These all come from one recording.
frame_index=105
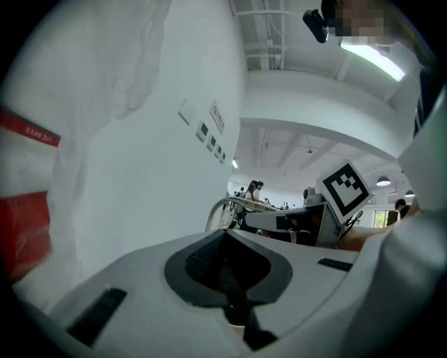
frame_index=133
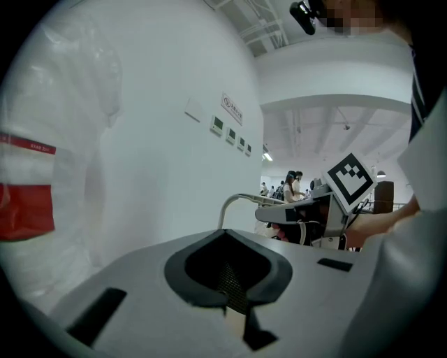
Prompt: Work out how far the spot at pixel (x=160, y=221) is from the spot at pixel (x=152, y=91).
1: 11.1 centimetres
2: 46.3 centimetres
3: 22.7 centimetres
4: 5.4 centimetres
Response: 2: 46.3 centimetres

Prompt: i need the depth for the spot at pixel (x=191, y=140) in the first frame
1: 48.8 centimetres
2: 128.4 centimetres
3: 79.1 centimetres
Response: 1: 48.8 centimetres

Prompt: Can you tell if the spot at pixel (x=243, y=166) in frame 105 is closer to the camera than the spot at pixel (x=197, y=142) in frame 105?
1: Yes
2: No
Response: 2: No

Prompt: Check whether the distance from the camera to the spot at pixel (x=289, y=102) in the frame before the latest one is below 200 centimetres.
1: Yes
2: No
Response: 1: Yes

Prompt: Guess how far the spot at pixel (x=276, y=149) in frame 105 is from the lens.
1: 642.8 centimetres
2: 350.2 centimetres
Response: 2: 350.2 centimetres

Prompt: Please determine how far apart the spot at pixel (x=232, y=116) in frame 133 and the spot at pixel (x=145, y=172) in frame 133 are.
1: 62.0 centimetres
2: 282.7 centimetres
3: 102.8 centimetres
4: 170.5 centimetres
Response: 1: 62.0 centimetres

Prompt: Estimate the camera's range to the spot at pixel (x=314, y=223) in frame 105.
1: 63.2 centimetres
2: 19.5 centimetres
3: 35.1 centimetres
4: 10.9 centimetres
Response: 4: 10.9 centimetres

